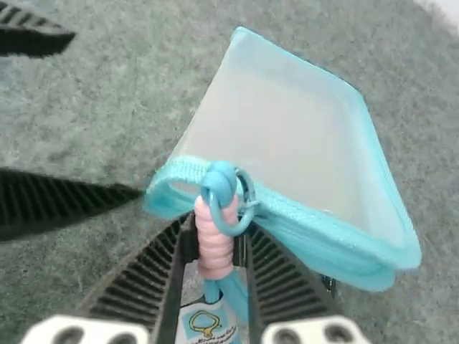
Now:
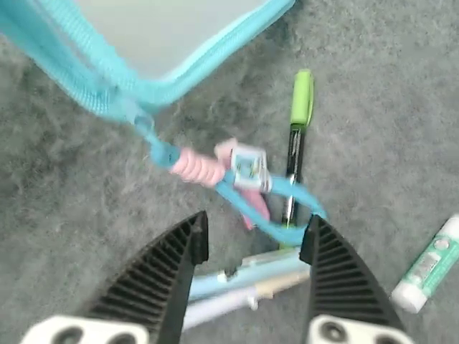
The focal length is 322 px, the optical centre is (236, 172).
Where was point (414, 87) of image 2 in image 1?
[445, 215]
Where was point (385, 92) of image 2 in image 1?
[418, 219]
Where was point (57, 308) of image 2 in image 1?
out of view
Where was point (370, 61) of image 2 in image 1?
[402, 188]
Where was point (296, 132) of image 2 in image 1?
hidden
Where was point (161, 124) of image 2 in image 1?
hidden
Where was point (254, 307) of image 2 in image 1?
out of view
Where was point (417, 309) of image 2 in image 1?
out of view
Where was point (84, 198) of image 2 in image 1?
hidden
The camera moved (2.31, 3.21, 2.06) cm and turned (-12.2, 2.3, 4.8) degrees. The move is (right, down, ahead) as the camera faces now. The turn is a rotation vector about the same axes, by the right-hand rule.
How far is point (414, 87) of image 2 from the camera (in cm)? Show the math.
In image 1: (445, 215)
Lens distortion: small
With the camera's turn undone = (445, 215) rotated by (12.2, -2.3, -4.8) degrees = (427, 129)
Shift in y = 129 - 87 = 42 px
Pixels from centre = 129 - 172 = -43 px
Depth = (focal length * move down - pixels from centre * move ahead) / shift = (322 * 3.21 - (-43) * 2.06) / 42 = (1033.62 - (-88.58)) / 42 = 1122.2 / 42 = 26.7 cm
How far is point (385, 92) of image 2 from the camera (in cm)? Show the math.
In image 1: (418, 219)
Lens distortion: small
With the camera's turn undone = (418, 219) rotated by (12.2, -2.3, -4.8) degrees = (401, 135)
Shift in y = 135 - 92 = 43 px
Pixels from centre = 135 - 172 = -37 px
Depth = (focal length * move down - pixels from centre * move ahead) / shift = (322 * 3.21 - (-37) * 2.06) / 43 = (1033.62 - (-76.22)) / 43 = 1109.84 / 43 = 25.8 cm
